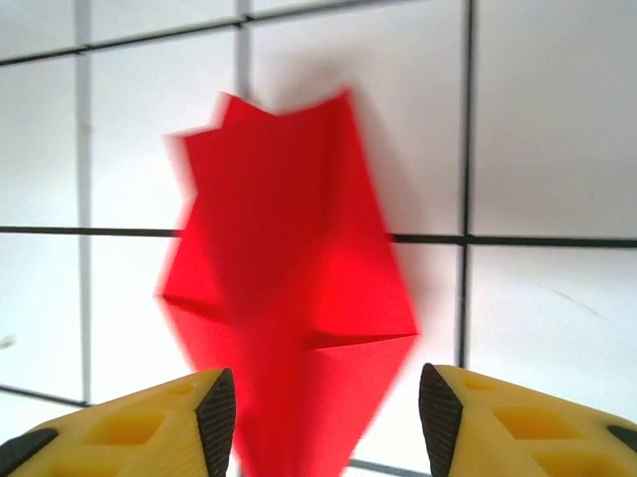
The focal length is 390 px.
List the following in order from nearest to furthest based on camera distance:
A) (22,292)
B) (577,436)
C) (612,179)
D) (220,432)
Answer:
(577,436), (220,432), (612,179), (22,292)

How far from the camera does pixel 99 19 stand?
210 millimetres

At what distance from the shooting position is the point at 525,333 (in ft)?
0.491

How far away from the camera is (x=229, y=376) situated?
0.299 feet

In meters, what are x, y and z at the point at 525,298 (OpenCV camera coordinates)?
(0.079, 0.021, 0.149)

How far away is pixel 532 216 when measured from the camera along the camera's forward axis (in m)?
0.147

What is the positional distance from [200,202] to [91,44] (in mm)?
136

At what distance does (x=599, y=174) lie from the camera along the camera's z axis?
140 millimetres

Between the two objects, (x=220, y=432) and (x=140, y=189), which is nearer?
(x=220, y=432)

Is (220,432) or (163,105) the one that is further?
(163,105)

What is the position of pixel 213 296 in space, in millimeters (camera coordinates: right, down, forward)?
(-44, 23, 167)

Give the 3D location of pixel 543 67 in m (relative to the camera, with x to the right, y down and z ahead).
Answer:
(0.084, -0.065, 0.144)

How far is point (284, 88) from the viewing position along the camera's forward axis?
17.7 centimetres

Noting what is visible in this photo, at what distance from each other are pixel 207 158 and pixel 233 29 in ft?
0.250

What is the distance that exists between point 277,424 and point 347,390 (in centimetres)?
3.3

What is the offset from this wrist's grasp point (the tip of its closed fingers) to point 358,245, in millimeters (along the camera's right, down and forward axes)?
(14, -33, 64)

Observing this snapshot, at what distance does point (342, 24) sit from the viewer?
6.60 inches

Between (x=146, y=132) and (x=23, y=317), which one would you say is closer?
(x=146, y=132)

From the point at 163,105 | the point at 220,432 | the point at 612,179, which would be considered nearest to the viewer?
the point at 220,432

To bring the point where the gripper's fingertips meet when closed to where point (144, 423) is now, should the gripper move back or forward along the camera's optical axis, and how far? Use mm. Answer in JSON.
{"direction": "back", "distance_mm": 22}

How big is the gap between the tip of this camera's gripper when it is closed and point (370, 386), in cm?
6.8

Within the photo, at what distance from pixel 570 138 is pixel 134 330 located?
0.219m

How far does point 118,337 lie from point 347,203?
148 mm

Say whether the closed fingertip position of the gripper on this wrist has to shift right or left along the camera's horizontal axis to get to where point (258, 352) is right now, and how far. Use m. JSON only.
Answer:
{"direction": "left", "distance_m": 0.026}

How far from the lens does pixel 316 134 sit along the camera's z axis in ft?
0.520

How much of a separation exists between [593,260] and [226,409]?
0.136m

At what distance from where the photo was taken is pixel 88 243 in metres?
0.218
